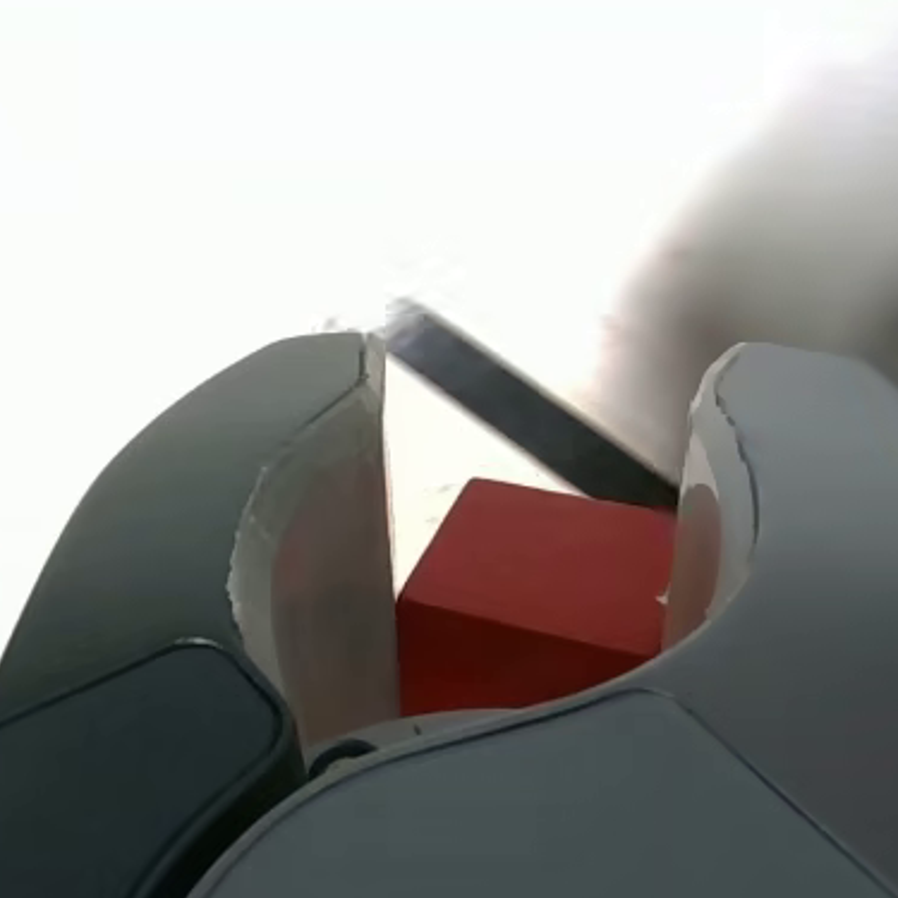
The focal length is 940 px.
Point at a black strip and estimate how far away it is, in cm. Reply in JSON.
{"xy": [420, 338], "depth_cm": 25.0}
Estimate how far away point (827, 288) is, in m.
0.21
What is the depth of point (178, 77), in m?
0.25
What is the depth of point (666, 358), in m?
0.23
